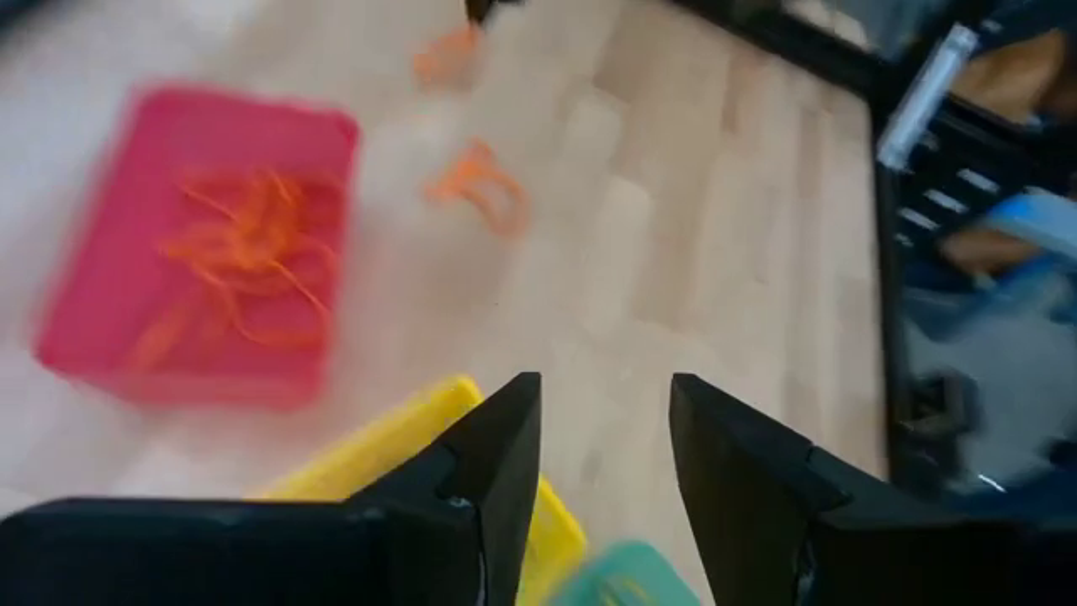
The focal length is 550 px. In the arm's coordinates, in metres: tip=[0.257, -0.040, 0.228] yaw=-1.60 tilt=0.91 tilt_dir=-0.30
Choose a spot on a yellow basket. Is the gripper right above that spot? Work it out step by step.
Yellow basket: pixel (391, 440)
Going straight down, the gripper lands at: (427, 543)
Offset right in the picture ≈ -0.029 m
Offset up in the picture ≈ 0.044 m
Picture right, in the arm's axes = (cos(yaw), sin(yaw)) = (cos(-1.60), sin(-1.60)) = (-0.029, -1.000)
Picture up, in the arm's axes = (-sin(yaw), cos(yaw)) = (1.000, -0.029)
Move = offset right × picture right + offset up × picture up = -0.029 × (-0.029, -1.000) + 0.044 × (1.000, -0.029) = (0.045, 0.028) m
New position = tip + move = (0.257, -0.040) + (0.045, 0.028) = (0.302, -0.012) m
Distance to move = √(0.045² + 0.028²) = 0.053 m
Lined up (within 0.02 m)? 0.053 ≥ 0.02, so no
